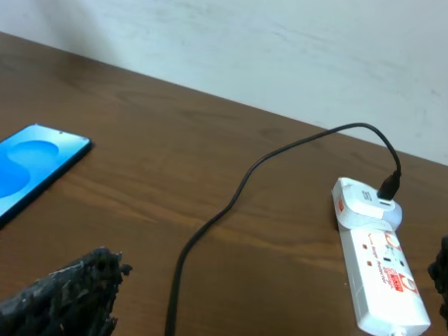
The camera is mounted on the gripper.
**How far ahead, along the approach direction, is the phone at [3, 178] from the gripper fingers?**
Estimated 7.2 in.

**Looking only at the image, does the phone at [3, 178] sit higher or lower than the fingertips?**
In the image, the phone at [3, 178] appears higher than the fingertips.

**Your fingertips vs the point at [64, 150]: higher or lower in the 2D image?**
In the 2D image, the fingertips appear lower than the point at [64, 150].

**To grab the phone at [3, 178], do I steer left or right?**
Left for the phone at [3, 178].

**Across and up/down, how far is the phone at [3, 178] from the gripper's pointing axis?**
Move 9.6 in left and 2.6 in down.

